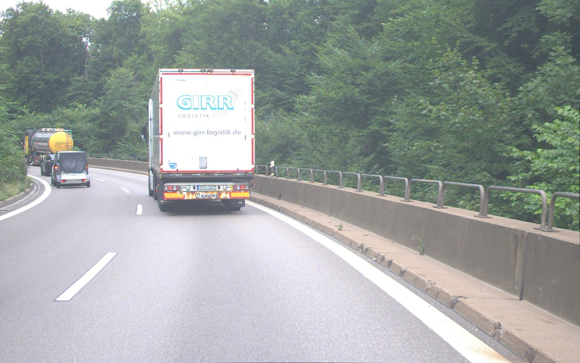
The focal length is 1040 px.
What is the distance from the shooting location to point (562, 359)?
7.34m

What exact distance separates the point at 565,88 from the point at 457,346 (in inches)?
1142

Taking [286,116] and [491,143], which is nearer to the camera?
[491,143]

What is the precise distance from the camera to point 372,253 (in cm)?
1634

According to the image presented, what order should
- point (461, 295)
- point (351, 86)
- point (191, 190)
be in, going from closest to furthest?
point (461, 295) < point (191, 190) < point (351, 86)

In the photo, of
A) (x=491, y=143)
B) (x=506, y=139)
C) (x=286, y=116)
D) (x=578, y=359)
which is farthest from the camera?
(x=286, y=116)

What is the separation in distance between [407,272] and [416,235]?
10.4 feet

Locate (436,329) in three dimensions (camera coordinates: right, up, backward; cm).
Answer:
(134, -136, -931)

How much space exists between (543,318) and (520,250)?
5.28 ft

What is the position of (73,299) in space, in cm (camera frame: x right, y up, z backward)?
(-234, -132, -1133)

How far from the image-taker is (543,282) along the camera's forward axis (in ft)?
32.9

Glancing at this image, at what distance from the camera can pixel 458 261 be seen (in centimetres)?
1376

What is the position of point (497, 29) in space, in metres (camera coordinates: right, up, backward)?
(8.79, 6.17, -43.41)

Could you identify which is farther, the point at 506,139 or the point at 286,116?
the point at 286,116

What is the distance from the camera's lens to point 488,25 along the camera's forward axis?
3882 centimetres

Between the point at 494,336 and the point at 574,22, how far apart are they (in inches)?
1136

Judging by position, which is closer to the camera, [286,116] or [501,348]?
[501,348]

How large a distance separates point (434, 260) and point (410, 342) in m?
6.04

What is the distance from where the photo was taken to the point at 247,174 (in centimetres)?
2714

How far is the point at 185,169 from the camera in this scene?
26.9 meters

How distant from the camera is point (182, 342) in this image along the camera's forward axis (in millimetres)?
8583

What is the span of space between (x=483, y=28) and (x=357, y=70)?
21659 mm

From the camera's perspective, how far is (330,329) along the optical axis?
9.27 meters
